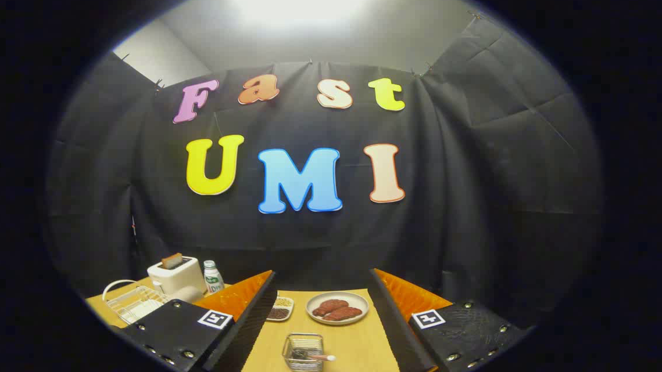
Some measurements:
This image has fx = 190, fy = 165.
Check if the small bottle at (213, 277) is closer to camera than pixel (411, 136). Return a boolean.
true
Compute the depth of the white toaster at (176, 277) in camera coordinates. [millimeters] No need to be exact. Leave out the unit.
356
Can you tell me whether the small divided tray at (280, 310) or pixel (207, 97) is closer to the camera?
small divided tray at (280, 310)
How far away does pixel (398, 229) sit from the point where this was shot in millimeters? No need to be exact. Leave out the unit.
787
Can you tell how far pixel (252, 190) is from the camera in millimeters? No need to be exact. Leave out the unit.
742
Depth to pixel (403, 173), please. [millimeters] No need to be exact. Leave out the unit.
821
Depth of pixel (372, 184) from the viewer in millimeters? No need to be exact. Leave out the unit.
803
